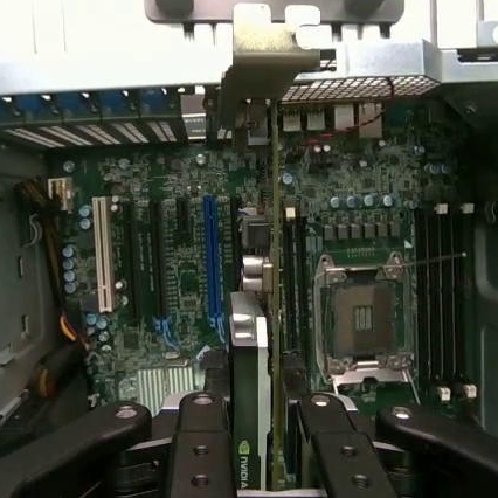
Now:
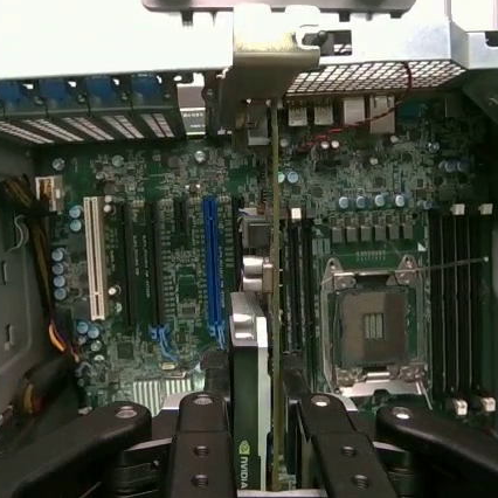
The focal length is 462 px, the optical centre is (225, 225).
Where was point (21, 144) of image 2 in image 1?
[35, 148]
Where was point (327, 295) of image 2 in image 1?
[320, 289]
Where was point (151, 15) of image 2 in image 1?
[154, 27]
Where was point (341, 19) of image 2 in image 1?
[334, 30]
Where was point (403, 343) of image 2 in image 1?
[391, 333]
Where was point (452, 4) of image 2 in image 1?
[438, 14]
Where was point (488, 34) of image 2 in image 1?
[459, 51]
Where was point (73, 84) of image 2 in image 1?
[86, 96]
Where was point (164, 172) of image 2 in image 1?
[167, 174]
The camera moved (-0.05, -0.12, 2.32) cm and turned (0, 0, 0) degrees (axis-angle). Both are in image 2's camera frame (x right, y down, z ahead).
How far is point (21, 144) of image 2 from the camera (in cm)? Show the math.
In image 1: (35, 148)
Lens distortion: small
Corrected for the turn = (35, 148) rotated by (0, 0, 0) degrees = (35, 148)
Disparity in x = 35 − 21 = 14 px
Pixels from centre = 35 − 225 = -190 px
Depth = (focal length × move right − pixels from centre × move ahead) ÷ disparity = (462 × (-0.05) − (-190) × 2.32) ÷ 14 = (-23.1 − (-440.8)) ÷ 14 = 417.7 ÷ 14 = 29.8 cm
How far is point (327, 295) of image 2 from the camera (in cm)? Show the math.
In image 1: (320, 289)
Lens distortion: small
Corrected for the turn = (320, 289) rotated by (0, 0, 0) degrees = (320, 289)
Disparity in x = 320 − 327 = -7 px, too small to triangulate
Depth ≈ 33.4 cm
